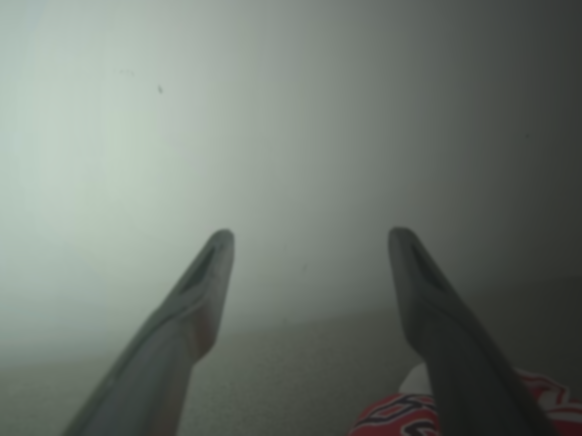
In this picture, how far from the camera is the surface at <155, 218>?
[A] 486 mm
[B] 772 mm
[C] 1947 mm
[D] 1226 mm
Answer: [A]
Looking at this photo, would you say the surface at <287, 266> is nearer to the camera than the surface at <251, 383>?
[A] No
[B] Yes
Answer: [A]
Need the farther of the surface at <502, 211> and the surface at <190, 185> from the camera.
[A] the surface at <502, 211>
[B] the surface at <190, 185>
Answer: [A]
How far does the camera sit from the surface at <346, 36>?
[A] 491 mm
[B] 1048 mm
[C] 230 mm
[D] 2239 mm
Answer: [A]
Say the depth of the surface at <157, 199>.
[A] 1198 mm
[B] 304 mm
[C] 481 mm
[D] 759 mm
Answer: [C]
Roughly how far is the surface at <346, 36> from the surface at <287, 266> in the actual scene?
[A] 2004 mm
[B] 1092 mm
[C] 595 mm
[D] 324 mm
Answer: [D]
